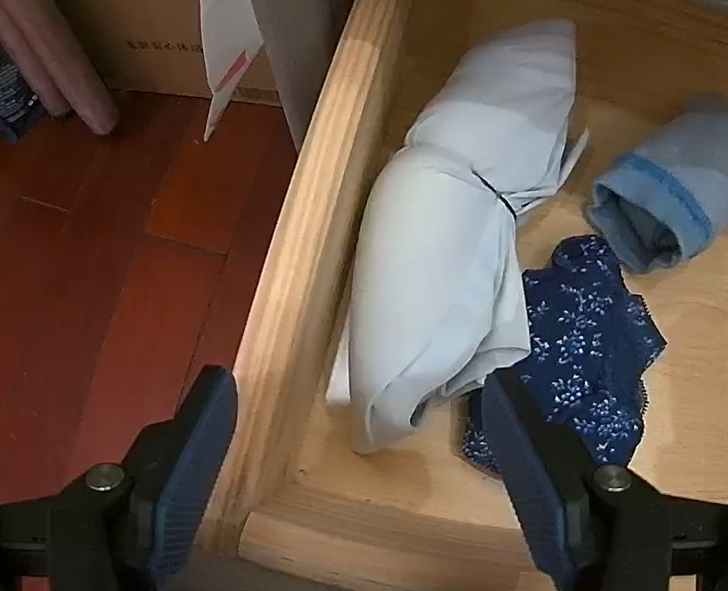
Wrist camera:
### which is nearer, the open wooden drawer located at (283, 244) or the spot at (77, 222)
the open wooden drawer located at (283, 244)

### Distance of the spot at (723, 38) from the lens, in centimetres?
approximately 23.6 cm

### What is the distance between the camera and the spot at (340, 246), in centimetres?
approximately 17.2 cm

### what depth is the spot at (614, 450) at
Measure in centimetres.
approximately 17.0 cm

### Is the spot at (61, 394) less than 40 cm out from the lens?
no

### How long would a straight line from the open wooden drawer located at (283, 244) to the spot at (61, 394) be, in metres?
approximately 0.524 m

